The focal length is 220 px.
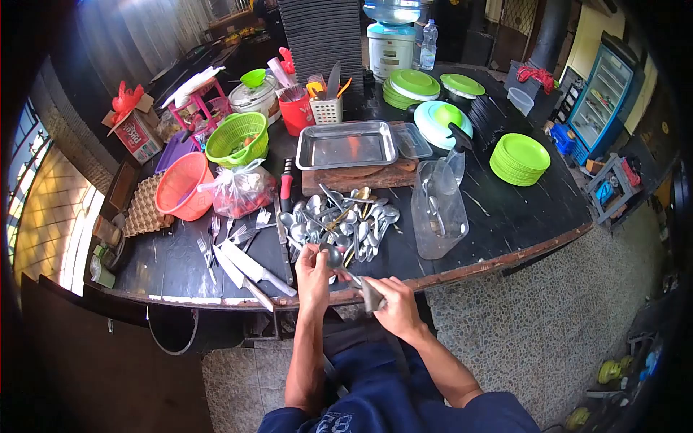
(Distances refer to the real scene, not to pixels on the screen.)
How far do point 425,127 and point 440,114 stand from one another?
75mm

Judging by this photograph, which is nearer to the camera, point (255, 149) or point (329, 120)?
point (255, 149)

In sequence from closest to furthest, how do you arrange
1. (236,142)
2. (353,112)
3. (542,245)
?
1. (542,245)
2. (236,142)
3. (353,112)

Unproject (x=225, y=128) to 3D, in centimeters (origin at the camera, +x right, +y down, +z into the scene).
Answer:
(-49.5, -34.7, 74.3)

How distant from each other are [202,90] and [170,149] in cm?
52.5

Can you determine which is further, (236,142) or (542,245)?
(236,142)

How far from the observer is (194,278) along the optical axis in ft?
1.851

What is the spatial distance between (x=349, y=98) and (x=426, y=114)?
1.043 ft

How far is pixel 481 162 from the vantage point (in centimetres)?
69.1

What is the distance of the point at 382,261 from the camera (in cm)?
56.1

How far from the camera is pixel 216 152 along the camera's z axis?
732 millimetres

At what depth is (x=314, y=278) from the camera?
14.58 inches

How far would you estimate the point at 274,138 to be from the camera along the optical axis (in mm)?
858

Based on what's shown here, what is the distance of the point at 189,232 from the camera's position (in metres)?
0.650

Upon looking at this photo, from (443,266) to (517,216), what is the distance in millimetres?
343

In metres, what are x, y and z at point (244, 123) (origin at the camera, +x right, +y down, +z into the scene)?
(-0.421, -0.371, 0.767)

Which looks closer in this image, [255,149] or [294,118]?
[255,149]

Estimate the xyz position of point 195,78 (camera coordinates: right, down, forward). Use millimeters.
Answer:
(-549, -490, 536)

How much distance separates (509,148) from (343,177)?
1.861 feet

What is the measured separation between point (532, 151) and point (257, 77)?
3.559 ft

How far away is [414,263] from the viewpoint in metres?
0.551

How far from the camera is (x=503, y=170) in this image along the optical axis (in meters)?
0.601

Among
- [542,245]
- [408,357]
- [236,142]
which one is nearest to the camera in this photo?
[408,357]
